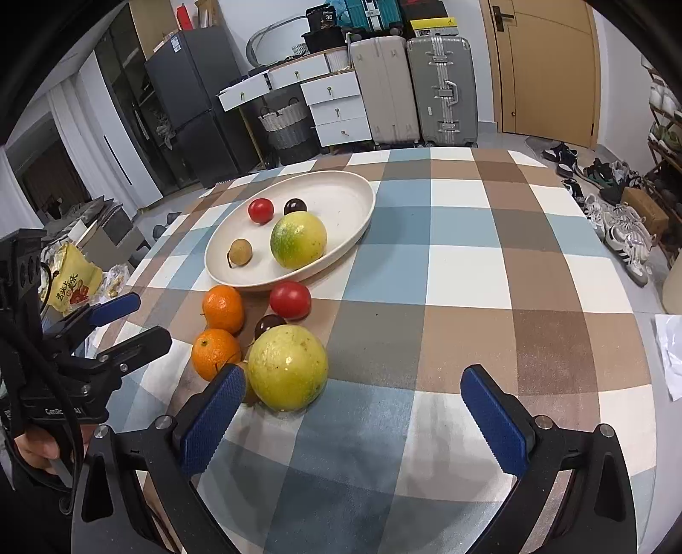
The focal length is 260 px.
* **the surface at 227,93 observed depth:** 125.1 cm
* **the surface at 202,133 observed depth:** 156.1 cm
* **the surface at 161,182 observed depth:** 221.0 cm
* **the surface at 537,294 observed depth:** 16.5 cm
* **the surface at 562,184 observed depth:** 24.6 cm
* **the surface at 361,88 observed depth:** 118.7 cm
